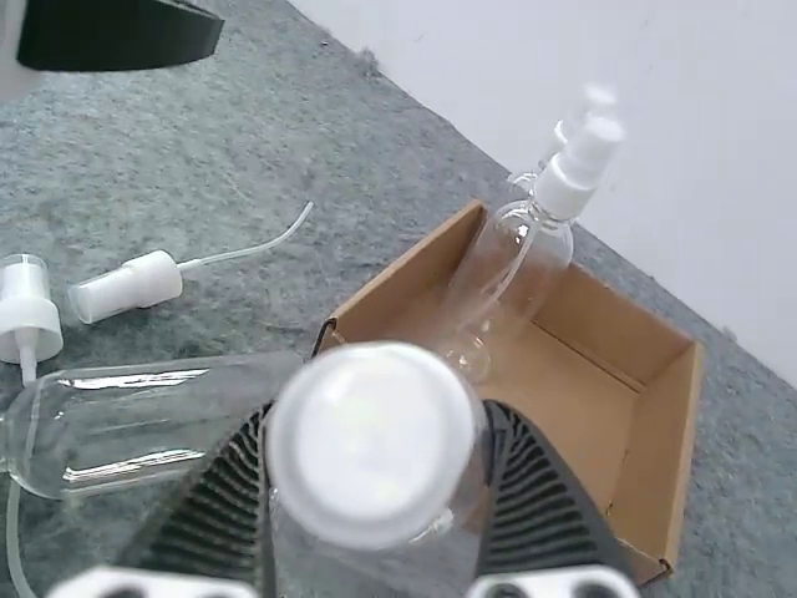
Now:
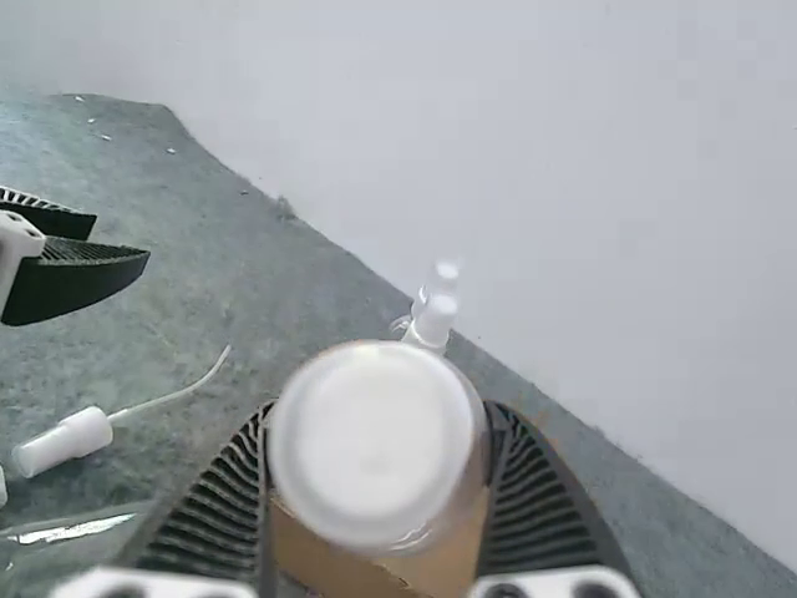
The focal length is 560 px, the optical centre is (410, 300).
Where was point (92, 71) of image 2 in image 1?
out of view
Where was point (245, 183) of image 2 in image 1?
[326, 34]
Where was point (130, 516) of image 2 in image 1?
[203, 371]
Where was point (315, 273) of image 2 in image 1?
[404, 137]
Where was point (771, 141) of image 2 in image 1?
out of view
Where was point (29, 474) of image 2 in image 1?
[88, 319]
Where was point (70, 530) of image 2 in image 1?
[135, 380]
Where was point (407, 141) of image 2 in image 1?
out of view
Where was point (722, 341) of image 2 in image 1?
out of view
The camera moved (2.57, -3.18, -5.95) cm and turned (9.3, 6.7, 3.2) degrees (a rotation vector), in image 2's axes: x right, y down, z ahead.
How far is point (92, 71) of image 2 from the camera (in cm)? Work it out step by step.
In image 1: out of view, so can't triangulate
Estimated depth ≈ 74.0 cm
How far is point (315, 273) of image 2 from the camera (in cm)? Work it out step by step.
In image 1: (404, 137)
Lens distortion: small
Corrected for the turn = (404, 137) rotated by (-9.3, -6.7, -3.2) degrees = (333, 233)
Parallax in y = 233 − 273 = -40 px
Pixels from centre = 233 − 300 = -67 px
Depth = (focal length × move down − pixels from centre × move ahead) ÷ parallax = (560 × (-3.18) − (-67) × (-5.95)) ÷ (-40) = (-1780.8 − 398.65) ÷ (-40) = -2179.45 ÷ (-40) = 54.5 cm
